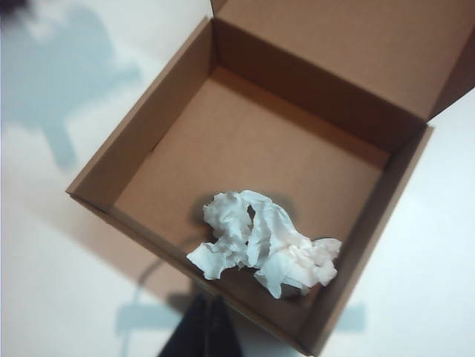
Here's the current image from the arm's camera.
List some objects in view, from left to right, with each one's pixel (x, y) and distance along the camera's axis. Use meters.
crumpled white tissue paper: [250, 230]; 0.251 m
open brown cardboard box: [323, 109]; 0.310 m

